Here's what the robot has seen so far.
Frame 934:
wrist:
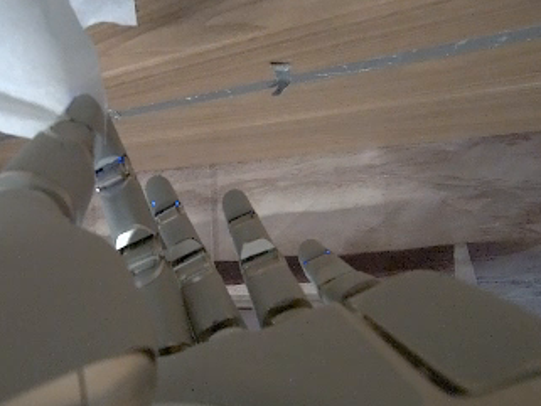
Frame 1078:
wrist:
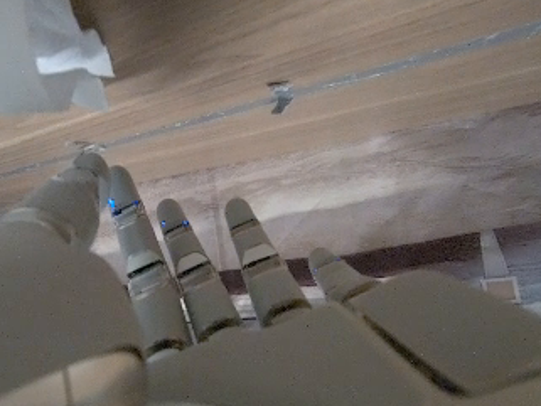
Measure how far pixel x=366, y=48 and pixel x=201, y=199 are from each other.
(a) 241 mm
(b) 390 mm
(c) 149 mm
b
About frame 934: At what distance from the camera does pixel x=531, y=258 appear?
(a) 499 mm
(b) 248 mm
a
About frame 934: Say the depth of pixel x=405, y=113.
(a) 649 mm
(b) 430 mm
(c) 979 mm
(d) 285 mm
b
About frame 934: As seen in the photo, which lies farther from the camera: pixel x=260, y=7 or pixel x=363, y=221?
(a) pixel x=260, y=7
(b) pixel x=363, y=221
b
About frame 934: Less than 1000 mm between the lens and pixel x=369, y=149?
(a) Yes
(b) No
a
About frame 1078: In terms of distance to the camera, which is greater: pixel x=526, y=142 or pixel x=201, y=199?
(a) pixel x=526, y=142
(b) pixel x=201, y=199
b
